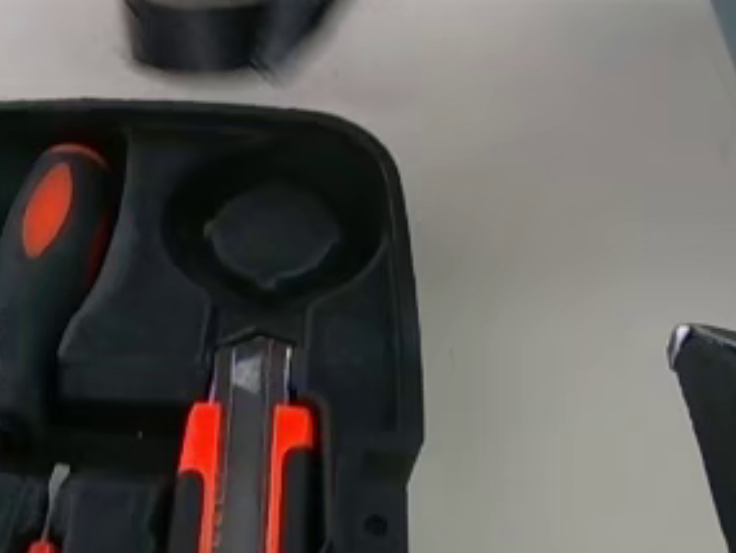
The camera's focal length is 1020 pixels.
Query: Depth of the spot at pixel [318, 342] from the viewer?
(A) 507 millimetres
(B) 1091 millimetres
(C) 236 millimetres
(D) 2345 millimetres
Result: (C)
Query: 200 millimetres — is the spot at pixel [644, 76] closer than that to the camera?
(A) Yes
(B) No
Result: (B)
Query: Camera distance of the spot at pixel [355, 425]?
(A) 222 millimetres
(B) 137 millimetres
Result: (A)
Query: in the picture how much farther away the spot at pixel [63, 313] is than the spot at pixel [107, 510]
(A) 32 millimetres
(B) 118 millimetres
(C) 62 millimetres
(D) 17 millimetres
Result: (A)
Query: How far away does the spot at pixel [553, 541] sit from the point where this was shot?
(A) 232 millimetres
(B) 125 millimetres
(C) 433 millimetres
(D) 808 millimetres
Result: (A)
